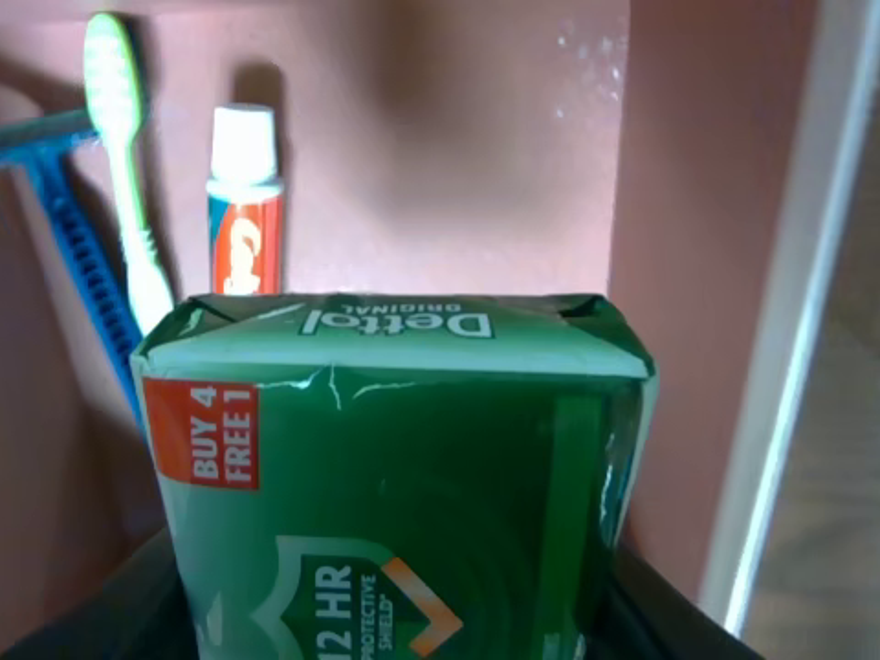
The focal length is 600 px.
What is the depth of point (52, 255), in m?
0.190
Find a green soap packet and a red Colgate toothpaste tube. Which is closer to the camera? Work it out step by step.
Green soap packet: pixel (398, 433), depth: about 6.0 cm
Red Colgate toothpaste tube: pixel (242, 184), depth: about 16.1 cm
Depths: 6.0 < 16.1
Answer: green soap packet
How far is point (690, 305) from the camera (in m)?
0.149
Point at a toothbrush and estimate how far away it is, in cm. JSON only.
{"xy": [109, 54], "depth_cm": 15.3}
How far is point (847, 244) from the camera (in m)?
0.199
